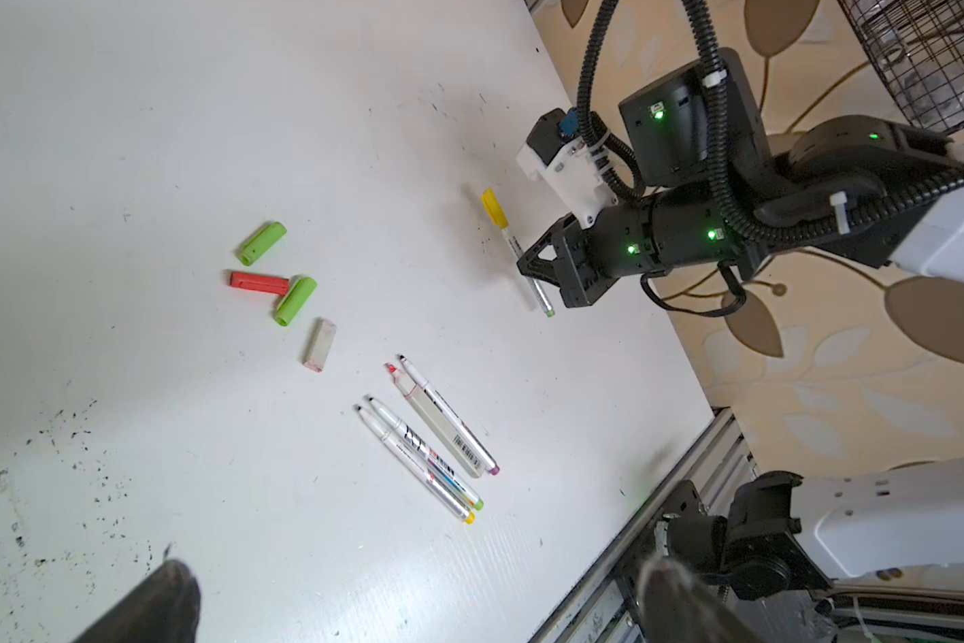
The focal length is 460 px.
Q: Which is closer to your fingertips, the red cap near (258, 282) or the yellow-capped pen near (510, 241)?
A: It would be the red cap.
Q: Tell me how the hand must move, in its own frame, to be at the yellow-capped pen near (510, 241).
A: Move 3.9 inches to the right, 2.4 inches down and 17.0 inches forward.
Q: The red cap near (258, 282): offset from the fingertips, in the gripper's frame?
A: The TCP reaches the red cap near (258, 282) after a tool-frame translation of 4.5 inches to the left, 1.2 inches down and 9.5 inches forward.
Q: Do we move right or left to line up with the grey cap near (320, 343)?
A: I'd say left.
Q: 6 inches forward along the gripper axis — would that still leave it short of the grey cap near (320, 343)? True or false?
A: True
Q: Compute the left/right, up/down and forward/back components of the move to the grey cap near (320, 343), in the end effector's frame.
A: Using the gripper's own axes, the move from the fingertips to the grey cap near (320, 343) is 3.0 inches to the left, 3.0 inches down and 9.3 inches forward.
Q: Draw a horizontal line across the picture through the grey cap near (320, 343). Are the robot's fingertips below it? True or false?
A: True.
